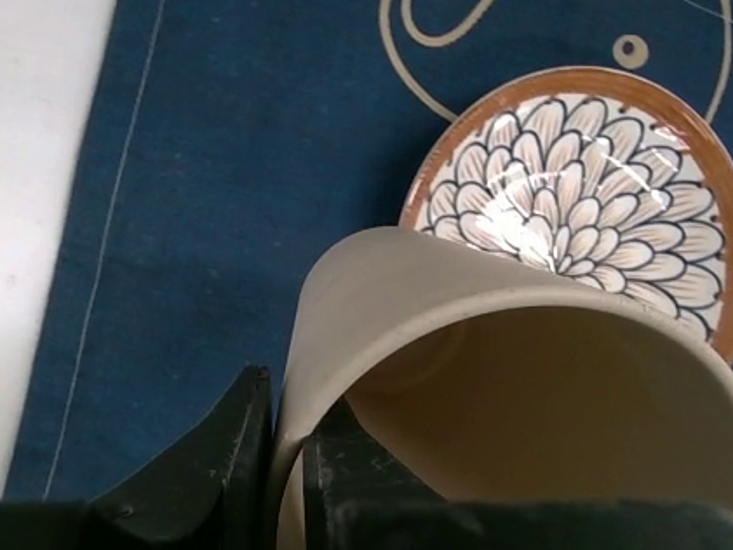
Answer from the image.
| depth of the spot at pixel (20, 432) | 301mm |
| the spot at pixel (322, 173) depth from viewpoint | 339mm |
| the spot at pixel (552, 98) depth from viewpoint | 347mm |
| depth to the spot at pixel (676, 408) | 129mm |
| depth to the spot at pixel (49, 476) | 306mm |
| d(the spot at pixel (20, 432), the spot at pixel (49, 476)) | 25mm |
